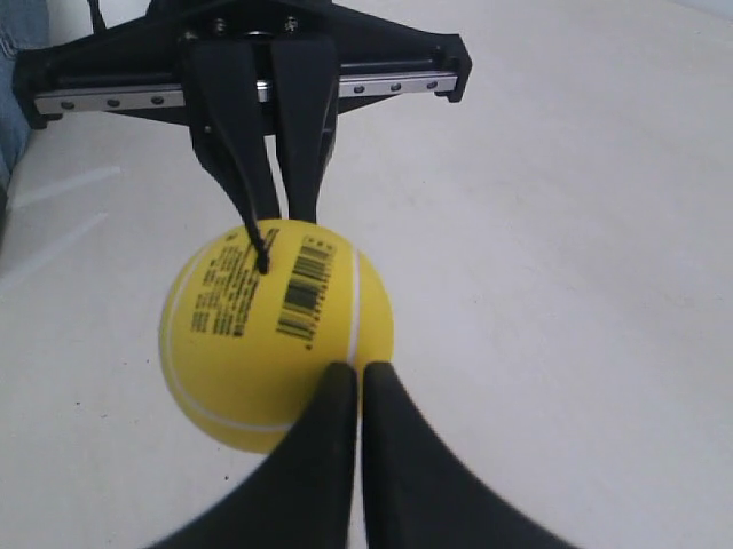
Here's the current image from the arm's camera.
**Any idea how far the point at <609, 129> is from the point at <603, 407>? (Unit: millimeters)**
approx 226 mm

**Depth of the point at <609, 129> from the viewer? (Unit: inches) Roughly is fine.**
Maybe 16 in.

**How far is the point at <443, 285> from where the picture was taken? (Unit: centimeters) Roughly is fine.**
Around 31 cm.

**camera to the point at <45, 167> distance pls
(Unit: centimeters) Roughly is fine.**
I'd estimate 49 cm.

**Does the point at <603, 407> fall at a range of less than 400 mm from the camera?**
yes

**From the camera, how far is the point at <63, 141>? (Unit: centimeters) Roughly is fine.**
Maybe 52 cm.

